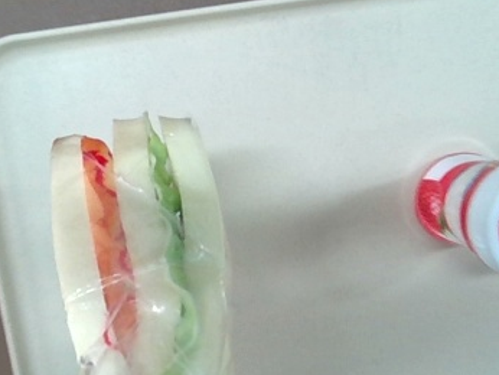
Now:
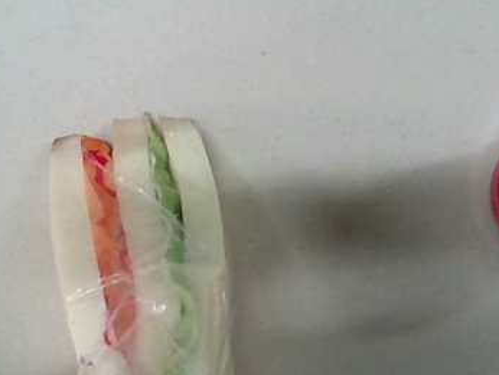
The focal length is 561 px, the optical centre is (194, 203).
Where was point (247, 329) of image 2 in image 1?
[261, 299]
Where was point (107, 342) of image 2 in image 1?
moved
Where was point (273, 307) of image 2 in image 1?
[278, 283]
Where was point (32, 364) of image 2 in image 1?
hidden
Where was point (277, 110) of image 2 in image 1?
[277, 154]
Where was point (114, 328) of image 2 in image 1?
moved
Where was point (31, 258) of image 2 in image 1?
hidden
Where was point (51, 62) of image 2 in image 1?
hidden
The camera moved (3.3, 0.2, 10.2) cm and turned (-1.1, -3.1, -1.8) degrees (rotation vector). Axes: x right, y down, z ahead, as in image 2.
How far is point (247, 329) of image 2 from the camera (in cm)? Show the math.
Match in image 1: (261, 299)
Lens distortion: small
Without the rotation = (261, 299) rotated by (1.1, 3.1, 1.8) degrees = (289, 291)
Disparity in x = 289 − 247 = 42 px
Pixels from centre = 289 − 194 = 95 px
Depth = (focal length × move right − pixels from centre × move ahead) ÷ disparity = (561 × 3.3 − 95 × 10.2) ÷ 42 = (1851.3 − 969) ÷ 42 = 882.3 ÷ 42 = 21.0 cm
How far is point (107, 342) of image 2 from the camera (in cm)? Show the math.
Match in image 1: it moved, so can't triangulate
Depth ≈ 13.7 cm
